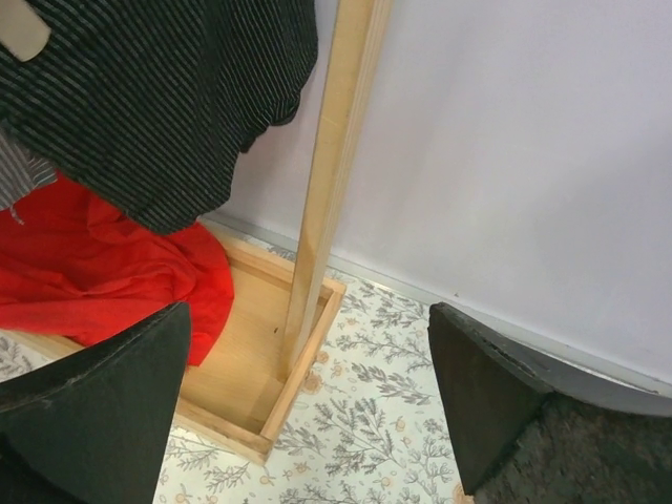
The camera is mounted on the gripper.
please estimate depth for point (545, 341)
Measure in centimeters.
~67.8 cm
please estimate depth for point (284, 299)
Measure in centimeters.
~62.6 cm
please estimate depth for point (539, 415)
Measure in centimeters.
~7.8 cm
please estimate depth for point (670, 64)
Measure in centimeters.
~40.3 cm
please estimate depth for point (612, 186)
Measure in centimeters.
~49.3 cm
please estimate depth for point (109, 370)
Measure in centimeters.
~8.7 cm
